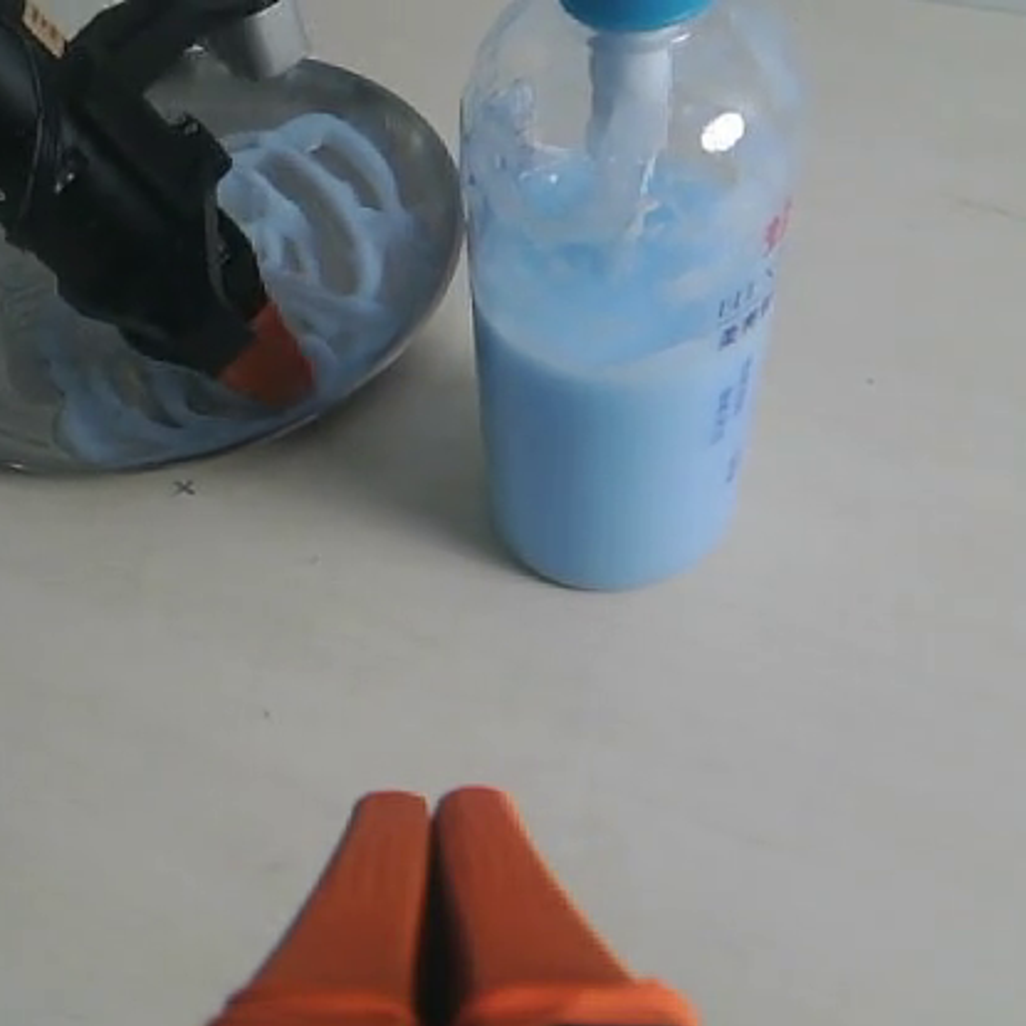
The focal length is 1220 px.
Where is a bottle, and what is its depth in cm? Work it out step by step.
Position in the image: (619, 322)
Edge pixels: (473, 295), (775, 295)
Size in the image = 775 − 473 = 302 px
Actual size ≈ 8.0 cm
Distance from the camera = focal length × actual size / size in the image = 1220 × 8.0 / 302 = 32.3 cm
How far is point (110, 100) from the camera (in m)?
0.389
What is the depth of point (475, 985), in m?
0.083
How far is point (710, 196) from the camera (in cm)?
29.1
